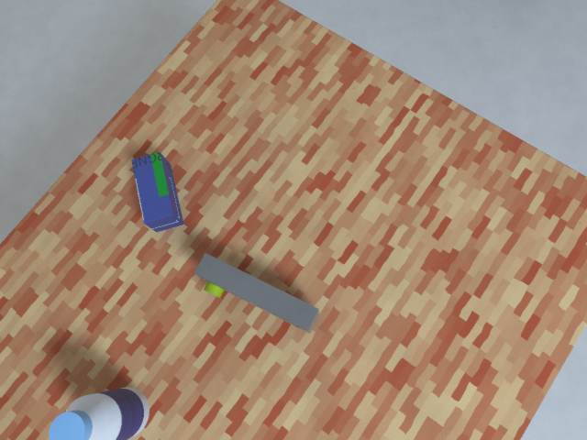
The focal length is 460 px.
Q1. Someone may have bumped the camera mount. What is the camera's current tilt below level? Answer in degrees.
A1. 74 deg.

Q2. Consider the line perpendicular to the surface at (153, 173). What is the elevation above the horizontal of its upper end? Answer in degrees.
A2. 90 deg.

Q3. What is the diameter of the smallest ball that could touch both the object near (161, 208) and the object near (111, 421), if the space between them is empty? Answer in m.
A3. 0.172m.

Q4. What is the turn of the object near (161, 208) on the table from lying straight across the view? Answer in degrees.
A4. 74 deg.

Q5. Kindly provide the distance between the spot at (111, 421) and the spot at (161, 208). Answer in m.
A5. 0.214m.

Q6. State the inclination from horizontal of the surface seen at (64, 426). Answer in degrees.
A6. 0 deg.

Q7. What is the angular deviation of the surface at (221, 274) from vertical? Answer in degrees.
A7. 90 deg.

